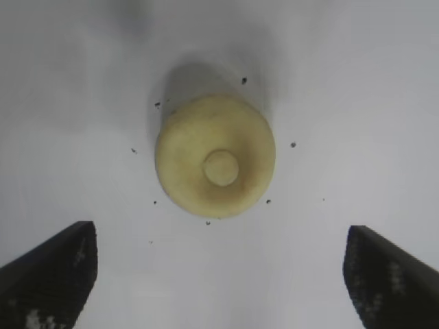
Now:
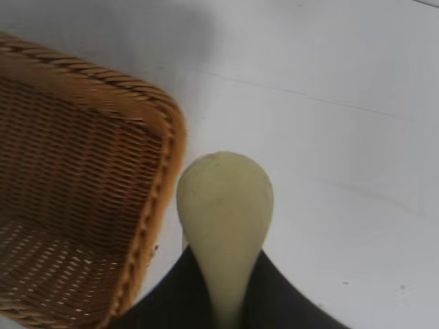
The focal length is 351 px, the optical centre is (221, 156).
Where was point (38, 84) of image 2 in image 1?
out of view
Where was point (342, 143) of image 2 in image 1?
out of view
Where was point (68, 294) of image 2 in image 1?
out of view
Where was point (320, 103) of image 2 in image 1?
out of view
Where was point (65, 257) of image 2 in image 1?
out of view
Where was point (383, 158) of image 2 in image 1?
out of view
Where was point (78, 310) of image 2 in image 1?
out of view
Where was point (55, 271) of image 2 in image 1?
out of view
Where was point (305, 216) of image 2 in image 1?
out of view
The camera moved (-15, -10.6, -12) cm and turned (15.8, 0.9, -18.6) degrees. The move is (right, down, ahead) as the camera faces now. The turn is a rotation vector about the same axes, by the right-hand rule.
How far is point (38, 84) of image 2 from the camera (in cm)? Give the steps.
Same point in image 1: out of view, so can't triangulate
Depth by eye ≈ 29.9 cm
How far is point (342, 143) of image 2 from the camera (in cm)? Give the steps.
Same point in image 1: out of view, so can't triangulate
Depth by eye ≈ 29.9 cm
